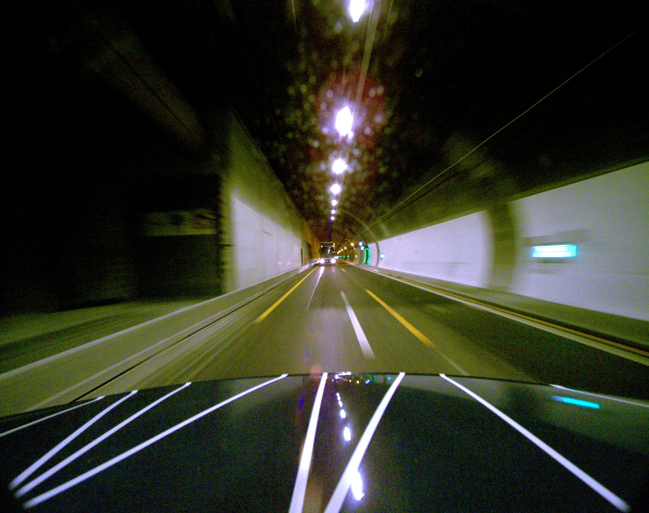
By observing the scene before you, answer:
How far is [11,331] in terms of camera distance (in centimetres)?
596

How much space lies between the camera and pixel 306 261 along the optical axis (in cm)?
3738

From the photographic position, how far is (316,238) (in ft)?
220

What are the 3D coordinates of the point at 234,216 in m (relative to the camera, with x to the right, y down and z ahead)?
(-3.77, -1.77, 9.44)

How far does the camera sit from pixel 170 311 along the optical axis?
7.88 metres

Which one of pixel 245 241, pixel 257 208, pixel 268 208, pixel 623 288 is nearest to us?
pixel 623 288

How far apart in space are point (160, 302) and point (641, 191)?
14128 millimetres

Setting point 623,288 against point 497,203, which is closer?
point 623,288

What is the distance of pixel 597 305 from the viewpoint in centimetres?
507

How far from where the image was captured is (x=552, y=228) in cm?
621

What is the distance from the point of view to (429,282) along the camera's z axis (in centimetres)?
1216

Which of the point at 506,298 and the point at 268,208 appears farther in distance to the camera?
the point at 268,208

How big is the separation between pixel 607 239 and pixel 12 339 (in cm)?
1361

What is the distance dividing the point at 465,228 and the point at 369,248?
2391cm

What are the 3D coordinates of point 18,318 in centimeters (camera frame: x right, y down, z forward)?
(-962, 185, 713)

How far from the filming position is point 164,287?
933cm

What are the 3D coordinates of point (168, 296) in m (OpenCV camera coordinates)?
(-6.44, 1.53, 9.34)

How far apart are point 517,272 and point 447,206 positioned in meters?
4.34

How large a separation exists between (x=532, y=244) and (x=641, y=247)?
2.37 m

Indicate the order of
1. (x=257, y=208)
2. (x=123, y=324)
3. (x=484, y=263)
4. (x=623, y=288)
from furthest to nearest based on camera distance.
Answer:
(x=257, y=208) > (x=484, y=263) > (x=123, y=324) > (x=623, y=288)

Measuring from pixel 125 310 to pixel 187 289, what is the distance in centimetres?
209

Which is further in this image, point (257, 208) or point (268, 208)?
point (268, 208)

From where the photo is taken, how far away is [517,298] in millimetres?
7093
